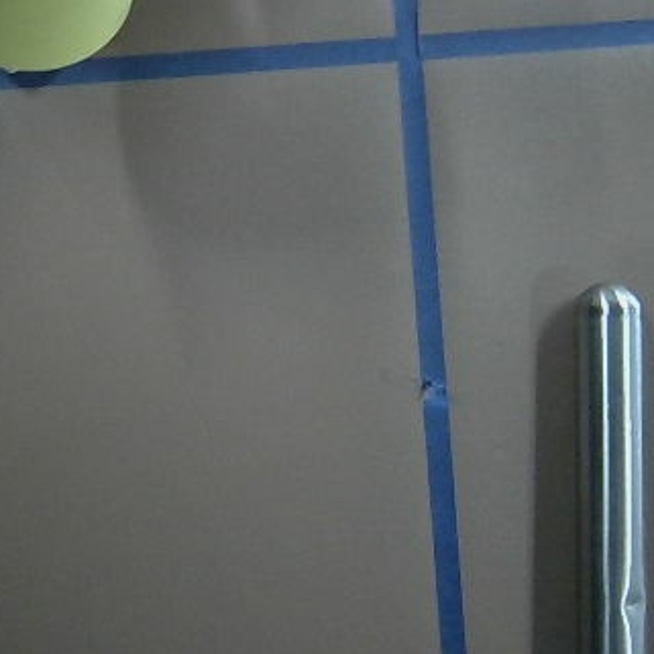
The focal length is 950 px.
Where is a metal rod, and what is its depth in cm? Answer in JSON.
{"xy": [614, 573], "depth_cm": 36.1}
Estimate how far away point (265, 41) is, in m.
0.36
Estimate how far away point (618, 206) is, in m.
0.37
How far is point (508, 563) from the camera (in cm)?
36.7
